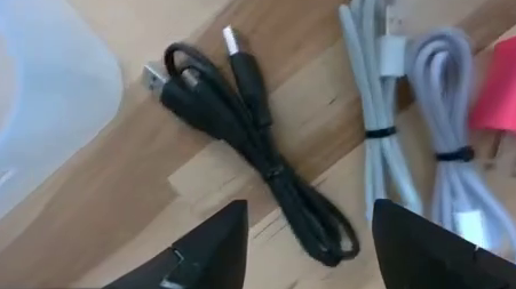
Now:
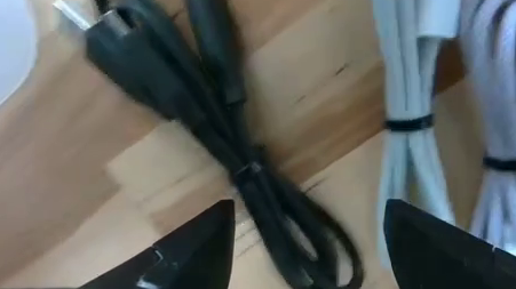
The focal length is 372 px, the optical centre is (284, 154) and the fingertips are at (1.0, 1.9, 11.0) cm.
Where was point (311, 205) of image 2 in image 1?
[320, 196]
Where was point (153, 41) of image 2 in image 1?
[213, 87]
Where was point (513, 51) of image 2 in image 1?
[441, 83]
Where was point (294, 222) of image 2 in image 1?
[309, 209]
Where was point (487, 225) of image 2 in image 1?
[441, 200]
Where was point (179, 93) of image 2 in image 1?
[229, 120]
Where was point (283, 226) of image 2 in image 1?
[302, 211]
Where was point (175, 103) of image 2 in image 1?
[225, 128]
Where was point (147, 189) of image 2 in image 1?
[198, 193]
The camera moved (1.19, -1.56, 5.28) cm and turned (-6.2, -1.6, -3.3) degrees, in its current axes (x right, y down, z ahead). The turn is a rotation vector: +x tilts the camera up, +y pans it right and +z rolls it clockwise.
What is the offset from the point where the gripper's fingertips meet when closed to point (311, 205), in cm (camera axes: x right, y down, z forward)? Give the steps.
Same point in image 1: (320, 196)
Lens distortion: small
Without the rotation = (320, 196) rotated by (6.2, 1.6, 3.3) degrees = (329, 158)
Disparity in y = 158 − 205 = -47 px
Pixels from centre = 158 − 154 = 4 px
Depth = (focal length × move down − pixels from centre × move ahead) / disparity = (372 × (-1.56) − 4 × 5.28) / (-47) = (-580.32 − 21.12) / (-47) = -601.44 / (-47) = 12.8 cm
Right of the camera = (x − centre x) × depth / focal length = (311 − 284) × 12.8 / 372 = 0.9 cm
Down from the camera = (y − centre y) × depth / focal length = (205 − 154) × 12.8 / 372 = 1.8 cm
Offset = (right, down, depth) − fingertips = (0.9, 1.8, 12.8) − (1.0, 1.9, 11.0) = (-0.1, -0.1, 1.8) cm
Would closing now pinch that exact spot? no
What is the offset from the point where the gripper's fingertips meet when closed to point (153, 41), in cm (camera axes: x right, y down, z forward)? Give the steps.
Same point in image 1: (213, 87)
Lens distortion: small
Without the rotation = (213, 87) rotated by (6.2, 1.6, 3.3) degrees = (227, 41)
Disparity in x = 227 − 153 = 74 px
Pixels from centre = 227 − 284 = -57 px
Depth = (focal length × move right − pixels from centre × move ahead) / disparity = (372 × 1.19 − (-57) × 5.28) / 74 = (442.68 − (-300.96)) / 74 = 743.64 / 74 = 10.0 cm
Right of the camera = (x − centre x) × depth / focal length = (153 − 284) × 10.0 / 372 = -3.5 cm
Down from the camera = (y − centre y) × depth / focal length = (41 − 154) × 10.0 / 372 = -3.0 cm
Offset = (right, down, depth) − fingertips = (-3.5, -3.0, 10.0) − (1.0, 1.9, 11.0) = (-4.5, -4.9, -1.0) cm
Would closing now pinch that exact spot? no
